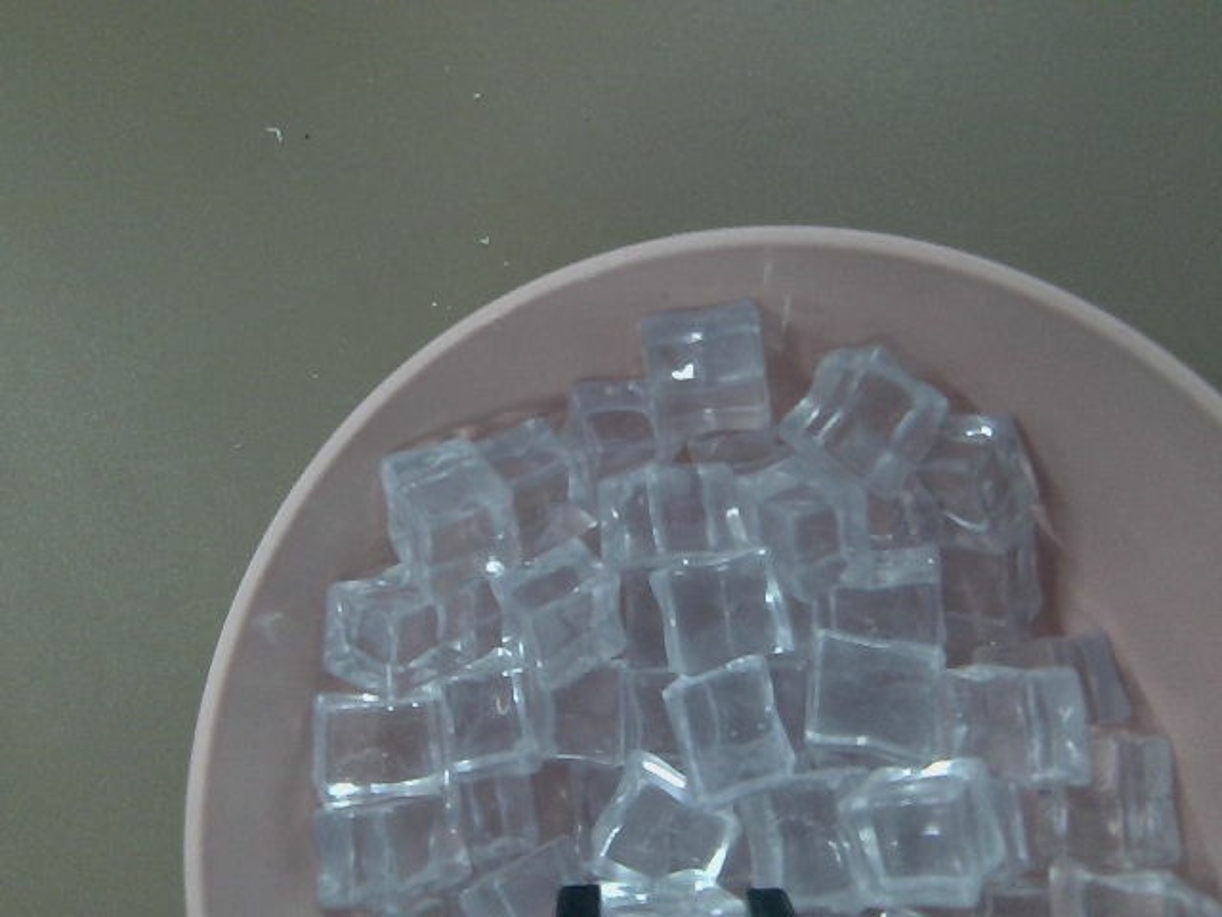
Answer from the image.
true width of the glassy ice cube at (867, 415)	0.025 m
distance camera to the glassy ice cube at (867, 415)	0.175 m
